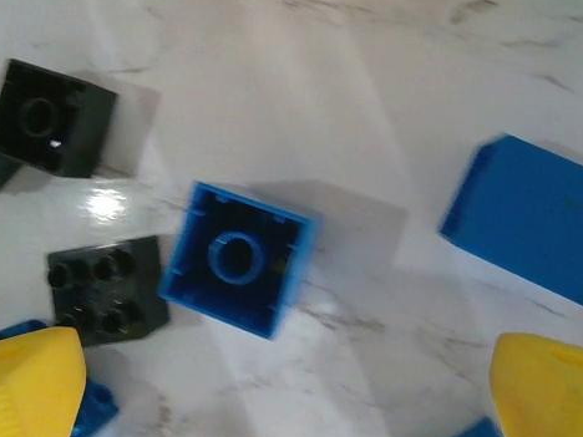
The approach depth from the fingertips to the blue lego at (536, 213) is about 37 mm.
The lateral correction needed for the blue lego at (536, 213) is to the right.
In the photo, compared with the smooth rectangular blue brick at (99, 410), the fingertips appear higher.
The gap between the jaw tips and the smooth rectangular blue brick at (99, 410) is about 100 mm.
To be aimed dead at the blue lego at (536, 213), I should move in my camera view up.
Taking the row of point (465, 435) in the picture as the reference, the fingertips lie above it.
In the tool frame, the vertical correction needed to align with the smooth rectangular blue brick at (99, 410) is 67 mm down.
